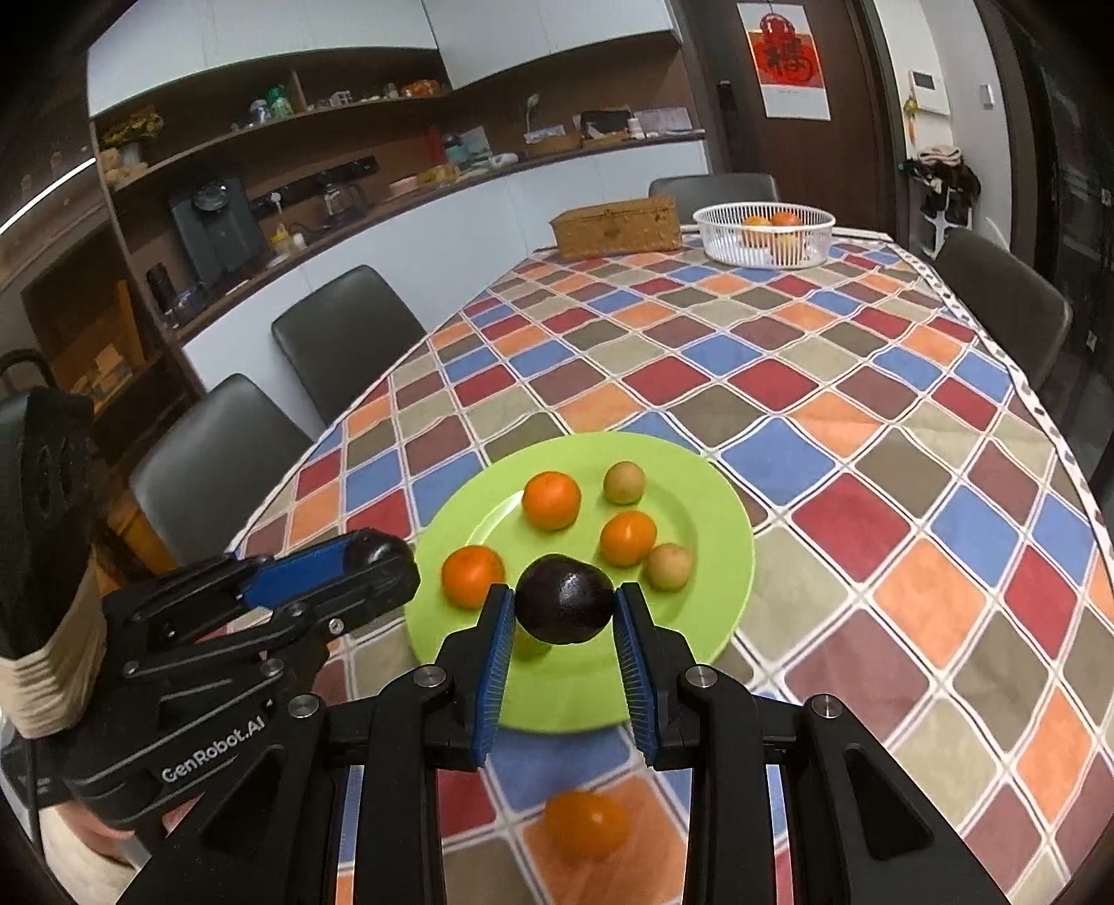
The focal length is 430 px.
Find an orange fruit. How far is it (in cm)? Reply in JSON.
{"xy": [470, 570], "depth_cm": 24.6}
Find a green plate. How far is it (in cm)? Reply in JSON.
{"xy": [566, 689], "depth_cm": 20.1}
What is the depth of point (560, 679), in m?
0.208
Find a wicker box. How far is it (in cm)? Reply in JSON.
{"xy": [644, 224], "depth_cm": 71.9}
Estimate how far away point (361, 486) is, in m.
0.411
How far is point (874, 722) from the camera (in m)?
0.148
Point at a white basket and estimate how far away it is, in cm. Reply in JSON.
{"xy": [802, 246], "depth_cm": 54.0}
